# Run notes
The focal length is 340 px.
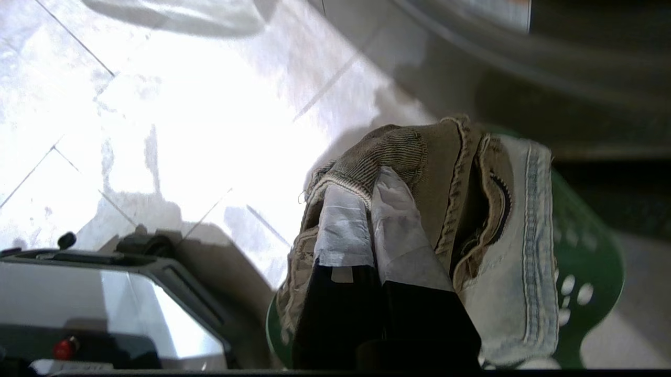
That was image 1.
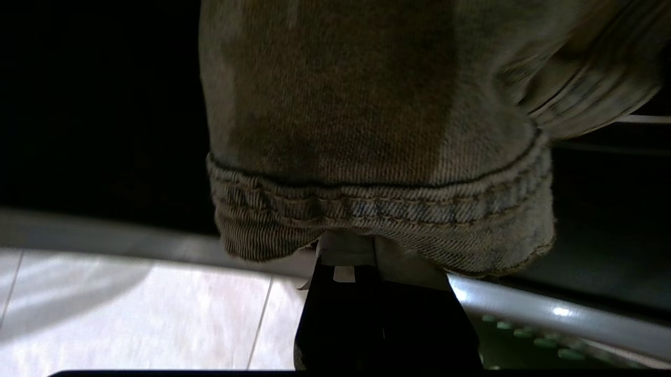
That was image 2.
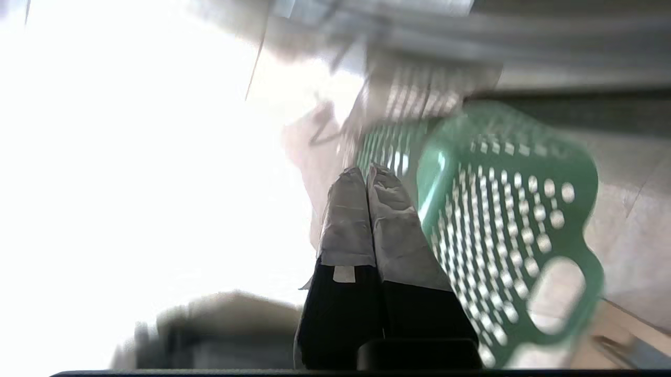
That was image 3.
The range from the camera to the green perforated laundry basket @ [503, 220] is 57.6 cm.
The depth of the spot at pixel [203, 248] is 65.5 cm.
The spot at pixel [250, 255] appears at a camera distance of 68.1 cm.
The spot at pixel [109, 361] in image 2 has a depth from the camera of 47.8 cm.
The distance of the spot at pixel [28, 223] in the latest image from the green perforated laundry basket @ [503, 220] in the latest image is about 81.8 cm.
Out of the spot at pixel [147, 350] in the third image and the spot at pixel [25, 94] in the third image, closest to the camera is the spot at pixel [25, 94] in the third image.
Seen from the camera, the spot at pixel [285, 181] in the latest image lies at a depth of 66.9 cm.
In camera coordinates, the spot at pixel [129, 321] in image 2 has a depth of 48.3 cm.
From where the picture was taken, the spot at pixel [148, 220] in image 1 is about 70.7 cm away.
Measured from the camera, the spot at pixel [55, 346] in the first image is 46.7 cm away.
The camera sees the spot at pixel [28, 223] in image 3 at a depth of 57.2 cm.
